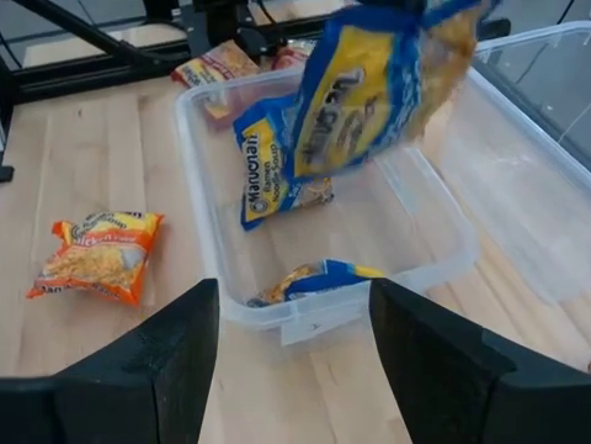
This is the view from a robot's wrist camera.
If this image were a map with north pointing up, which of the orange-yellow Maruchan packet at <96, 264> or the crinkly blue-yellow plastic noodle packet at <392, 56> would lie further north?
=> the crinkly blue-yellow plastic noodle packet
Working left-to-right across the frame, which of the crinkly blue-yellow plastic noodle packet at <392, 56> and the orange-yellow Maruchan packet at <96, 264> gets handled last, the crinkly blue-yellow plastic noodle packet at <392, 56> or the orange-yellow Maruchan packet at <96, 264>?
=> the crinkly blue-yellow plastic noodle packet
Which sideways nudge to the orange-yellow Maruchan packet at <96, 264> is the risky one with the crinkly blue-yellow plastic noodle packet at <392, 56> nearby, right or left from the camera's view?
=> right
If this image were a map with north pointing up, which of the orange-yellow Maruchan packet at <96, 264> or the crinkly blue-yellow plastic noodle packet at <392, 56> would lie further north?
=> the crinkly blue-yellow plastic noodle packet
